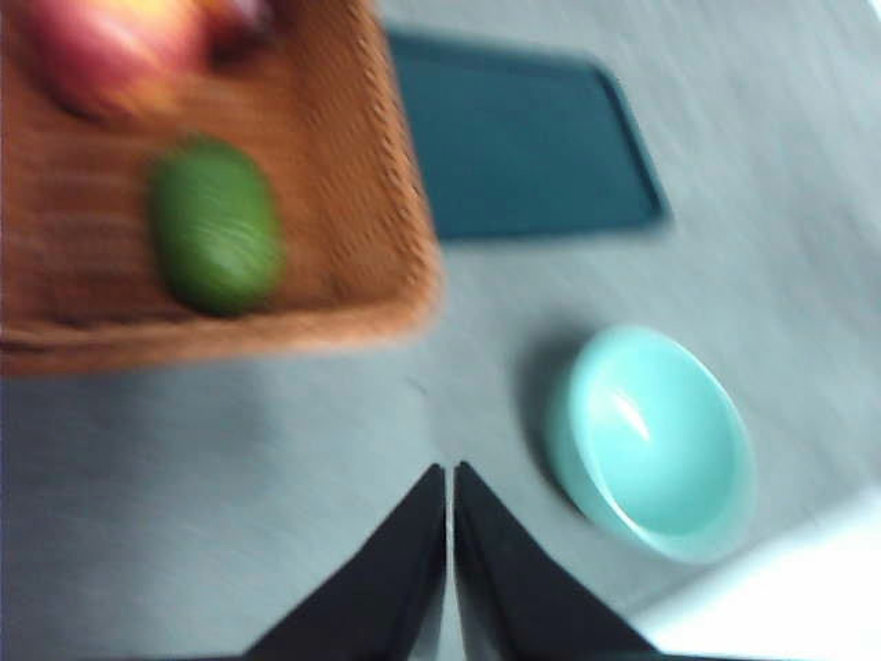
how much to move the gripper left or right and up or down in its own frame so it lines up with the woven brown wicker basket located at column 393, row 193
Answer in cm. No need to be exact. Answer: Left 3 centimeters, up 3 centimeters.
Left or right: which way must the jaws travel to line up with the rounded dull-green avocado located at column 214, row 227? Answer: Left.
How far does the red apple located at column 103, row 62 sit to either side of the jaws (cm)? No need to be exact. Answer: Left 14 centimeters.
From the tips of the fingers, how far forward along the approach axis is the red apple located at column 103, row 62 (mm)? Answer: 172 millimeters.
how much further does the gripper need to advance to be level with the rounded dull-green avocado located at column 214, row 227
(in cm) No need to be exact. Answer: 15 centimeters.
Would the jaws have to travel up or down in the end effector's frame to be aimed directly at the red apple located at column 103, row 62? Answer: Up.
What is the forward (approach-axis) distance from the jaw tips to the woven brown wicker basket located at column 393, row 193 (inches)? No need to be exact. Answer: 8 inches.
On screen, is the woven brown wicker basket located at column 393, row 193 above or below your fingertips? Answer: Above.
